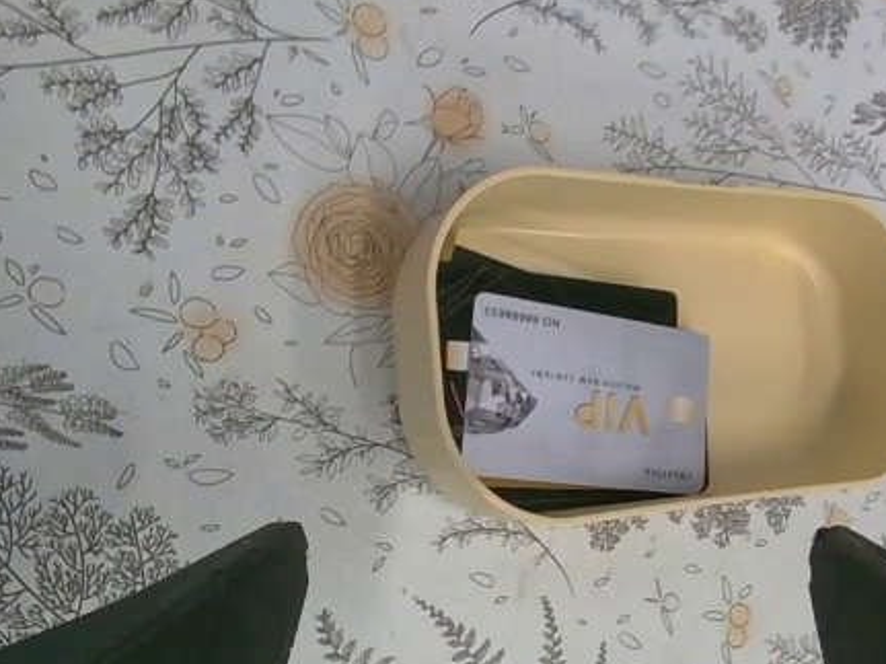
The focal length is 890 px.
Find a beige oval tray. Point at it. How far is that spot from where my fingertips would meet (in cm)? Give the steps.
Where the fingertips would meet: at (558, 538), depth ~ 14.9 cm
Beige oval tray: at (782, 264), depth ~ 34.2 cm
Ahead = object depth - fingertip depth = 34.2 - 14.9 = 19.3 cm
Right of the fingertips ~ 8.3 cm
Down from the fingertips ~ -8.1 cm
Straight-line distance = sqrt(ahead**2 + right**2 + down**2) = sqrt(19.3**2 + 8.3**2 + (-8.1)**2) = 22.5 cm
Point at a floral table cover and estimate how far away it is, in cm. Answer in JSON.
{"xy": [85, 144], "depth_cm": 23.2}
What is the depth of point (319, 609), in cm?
25.5
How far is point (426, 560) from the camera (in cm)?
27.1
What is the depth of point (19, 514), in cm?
22.1
